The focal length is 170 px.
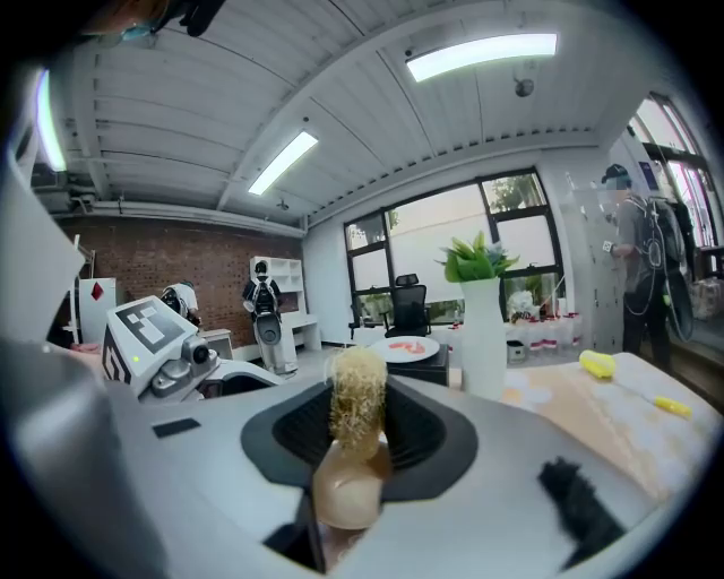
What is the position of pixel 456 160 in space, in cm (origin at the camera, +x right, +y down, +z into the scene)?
(134.5, -193.1, 194.6)

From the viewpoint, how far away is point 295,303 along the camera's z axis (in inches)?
140.41

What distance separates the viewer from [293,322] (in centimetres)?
308.5

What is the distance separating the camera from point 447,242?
8.381 ft

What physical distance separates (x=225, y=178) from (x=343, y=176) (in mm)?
1834

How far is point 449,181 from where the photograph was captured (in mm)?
2329

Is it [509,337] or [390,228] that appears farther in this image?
[390,228]

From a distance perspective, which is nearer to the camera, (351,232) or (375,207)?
(375,207)

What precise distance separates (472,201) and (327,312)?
3482 mm

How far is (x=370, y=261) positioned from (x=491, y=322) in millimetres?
3173

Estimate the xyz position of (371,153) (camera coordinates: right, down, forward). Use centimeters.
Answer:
(9.9, -195.5, 201.3)

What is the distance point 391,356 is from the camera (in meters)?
0.330

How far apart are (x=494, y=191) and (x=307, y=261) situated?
3.991 m

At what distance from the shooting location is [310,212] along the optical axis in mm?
3472

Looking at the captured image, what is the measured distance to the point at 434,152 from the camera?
2.002m

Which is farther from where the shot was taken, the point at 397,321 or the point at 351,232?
the point at 351,232

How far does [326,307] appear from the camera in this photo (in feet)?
12.184
